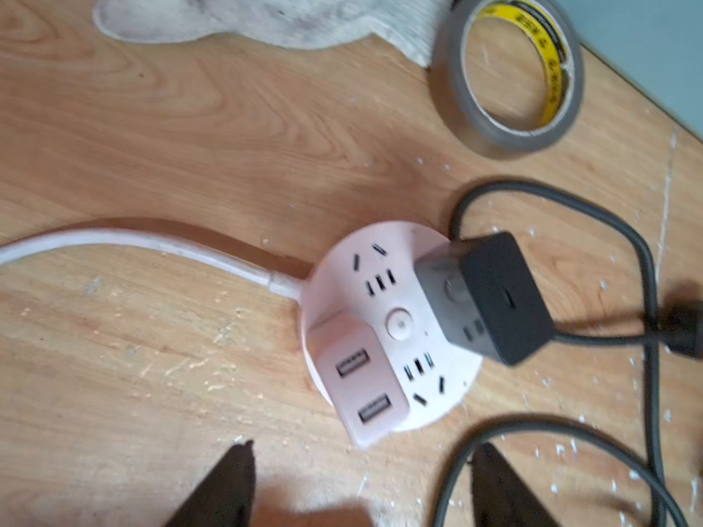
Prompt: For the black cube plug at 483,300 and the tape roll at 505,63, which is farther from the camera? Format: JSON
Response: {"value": "tape roll"}

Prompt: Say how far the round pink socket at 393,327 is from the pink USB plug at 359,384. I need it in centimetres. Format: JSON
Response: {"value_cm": 5.3}

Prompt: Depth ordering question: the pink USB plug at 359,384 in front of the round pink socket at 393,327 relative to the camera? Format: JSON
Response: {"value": true}

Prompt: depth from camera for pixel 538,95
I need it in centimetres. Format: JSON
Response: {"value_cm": 23.7}

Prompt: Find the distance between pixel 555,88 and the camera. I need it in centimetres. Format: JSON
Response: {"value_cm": 23.2}

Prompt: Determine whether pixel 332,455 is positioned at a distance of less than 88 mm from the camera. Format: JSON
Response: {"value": false}

